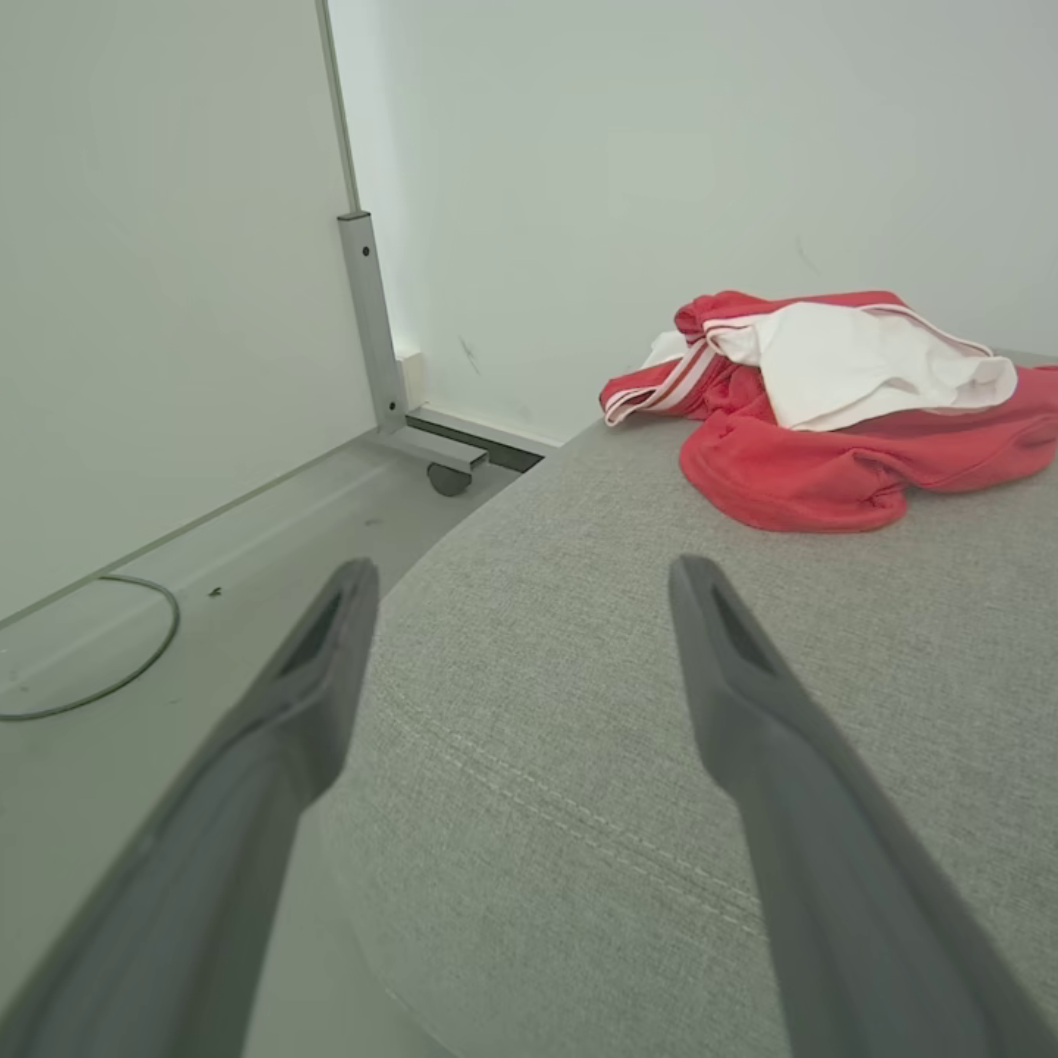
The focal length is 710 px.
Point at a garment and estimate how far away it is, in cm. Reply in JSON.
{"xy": [857, 362], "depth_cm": 34.7}
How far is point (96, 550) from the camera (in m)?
0.75
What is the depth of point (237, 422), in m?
0.84
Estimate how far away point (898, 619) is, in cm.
27.7
